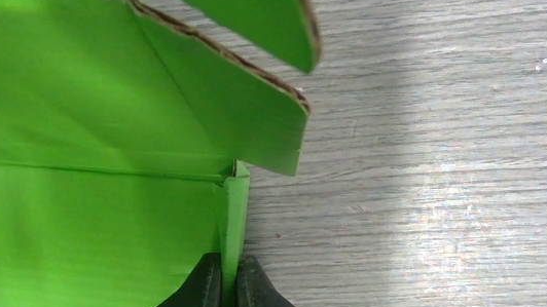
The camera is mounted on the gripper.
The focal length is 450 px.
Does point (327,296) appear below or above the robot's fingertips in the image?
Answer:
below
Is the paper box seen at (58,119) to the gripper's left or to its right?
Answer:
left
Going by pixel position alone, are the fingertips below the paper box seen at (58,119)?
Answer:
yes
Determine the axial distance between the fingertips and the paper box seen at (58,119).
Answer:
approx. 0.7cm
